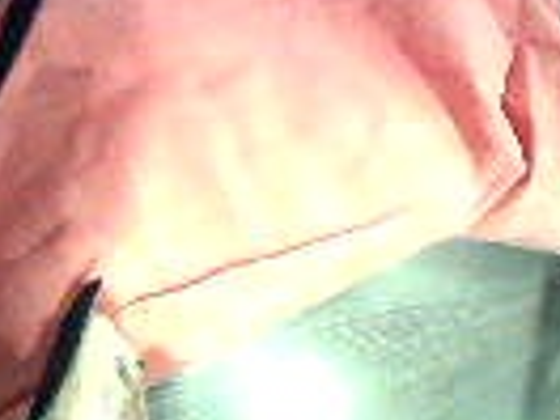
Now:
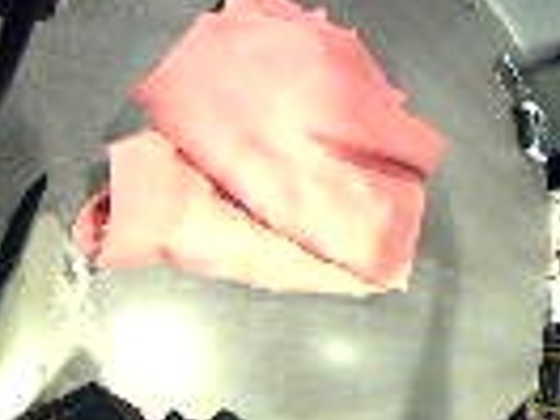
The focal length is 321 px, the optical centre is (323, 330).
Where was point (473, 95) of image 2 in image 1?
out of view
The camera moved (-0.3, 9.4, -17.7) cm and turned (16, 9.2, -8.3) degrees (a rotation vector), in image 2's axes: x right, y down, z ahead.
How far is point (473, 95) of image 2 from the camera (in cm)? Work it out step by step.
In image 1: out of view, so can't triangulate
Depth by eye ~ 50.7 cm
